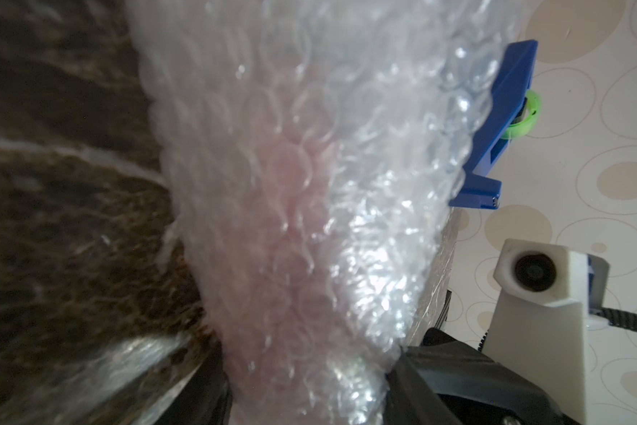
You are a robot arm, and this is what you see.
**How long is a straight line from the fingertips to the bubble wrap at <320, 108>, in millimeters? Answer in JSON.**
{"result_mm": 84}

